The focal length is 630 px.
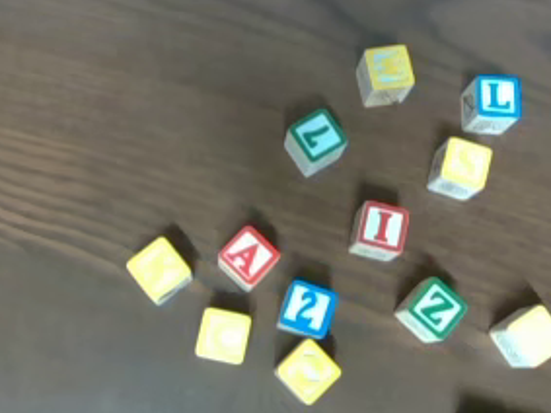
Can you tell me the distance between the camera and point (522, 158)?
46.9 centimetres

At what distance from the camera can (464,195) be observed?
44.8 cm

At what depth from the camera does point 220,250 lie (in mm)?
401

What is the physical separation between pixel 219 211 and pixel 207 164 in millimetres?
35

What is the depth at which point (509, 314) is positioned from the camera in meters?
0.438

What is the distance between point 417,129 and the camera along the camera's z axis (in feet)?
1.534

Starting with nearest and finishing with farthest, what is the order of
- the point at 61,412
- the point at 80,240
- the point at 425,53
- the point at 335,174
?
the point at 61,412 → the point at 80,240 → the point at 335,174 → the point at 425,53

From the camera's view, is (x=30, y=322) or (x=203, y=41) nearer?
(x=30, y=322)

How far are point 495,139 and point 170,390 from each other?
0.956 feet

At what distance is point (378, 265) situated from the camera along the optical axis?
0.438 m

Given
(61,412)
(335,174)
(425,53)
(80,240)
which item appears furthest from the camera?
(425,53)

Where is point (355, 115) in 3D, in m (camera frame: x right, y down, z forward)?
(0.057, -0.065, 0.466)

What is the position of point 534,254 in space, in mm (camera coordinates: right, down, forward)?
(181, 34, 451)

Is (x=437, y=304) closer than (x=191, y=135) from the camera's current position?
Yes

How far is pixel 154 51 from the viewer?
0.465 m

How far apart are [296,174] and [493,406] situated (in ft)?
0.672

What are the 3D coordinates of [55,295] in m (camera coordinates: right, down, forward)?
(-0.147, 0.059, 0.413)

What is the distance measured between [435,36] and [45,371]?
0.368 meters

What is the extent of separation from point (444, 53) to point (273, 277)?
21.4 cm

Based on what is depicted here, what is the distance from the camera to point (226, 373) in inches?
16.16

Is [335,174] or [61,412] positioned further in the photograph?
[335,174]

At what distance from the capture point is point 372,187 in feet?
1.485

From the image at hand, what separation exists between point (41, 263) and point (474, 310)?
0.969ft
